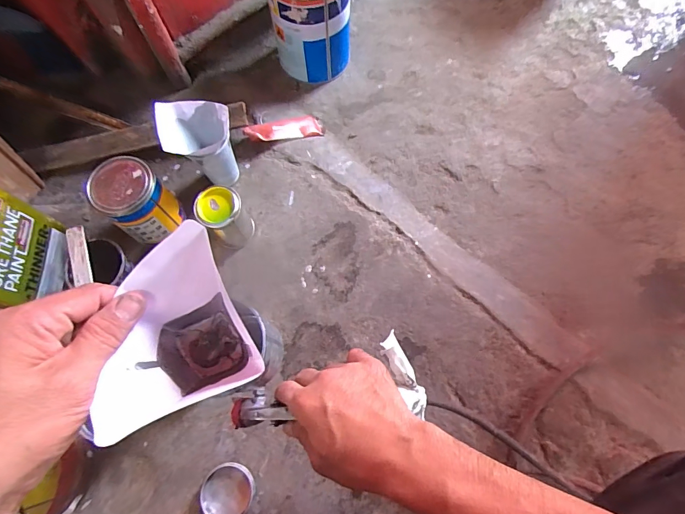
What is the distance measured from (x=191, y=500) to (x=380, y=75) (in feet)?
2.95

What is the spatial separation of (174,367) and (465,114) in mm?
804

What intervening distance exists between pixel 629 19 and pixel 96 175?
1230 millimetres

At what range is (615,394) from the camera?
632 millimetres

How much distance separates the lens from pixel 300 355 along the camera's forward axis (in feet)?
2.11

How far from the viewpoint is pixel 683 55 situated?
906 mm

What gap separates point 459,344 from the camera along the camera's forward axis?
2.110 feet

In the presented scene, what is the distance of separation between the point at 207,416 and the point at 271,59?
0.77 metres

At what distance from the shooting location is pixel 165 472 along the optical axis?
1.940 ft

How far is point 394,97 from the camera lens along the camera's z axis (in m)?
0.87

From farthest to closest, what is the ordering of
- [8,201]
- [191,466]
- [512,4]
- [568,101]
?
1. [512,4]
2. [568,101]
3. [191,466]
4. [8,201]

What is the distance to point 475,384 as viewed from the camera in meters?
0.63

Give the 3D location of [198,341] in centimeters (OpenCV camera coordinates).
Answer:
(-11.0, 6.4, 29.4)

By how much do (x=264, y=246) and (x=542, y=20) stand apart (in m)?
0.88

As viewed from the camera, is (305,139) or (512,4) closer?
(305,139)

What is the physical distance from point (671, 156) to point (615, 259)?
278 millimetres

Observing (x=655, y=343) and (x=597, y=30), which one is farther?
(x=597, y=30)

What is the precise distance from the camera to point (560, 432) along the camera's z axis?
59.9 cm

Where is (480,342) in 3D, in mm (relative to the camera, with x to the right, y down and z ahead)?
(232, 143, 643)

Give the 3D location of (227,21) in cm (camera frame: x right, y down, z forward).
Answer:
(-23.5, -48.1, 78.3)

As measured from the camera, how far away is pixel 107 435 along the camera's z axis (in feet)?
0.69

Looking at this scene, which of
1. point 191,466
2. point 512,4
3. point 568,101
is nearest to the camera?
point 191,466

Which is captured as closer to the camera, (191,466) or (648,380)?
(191,466)
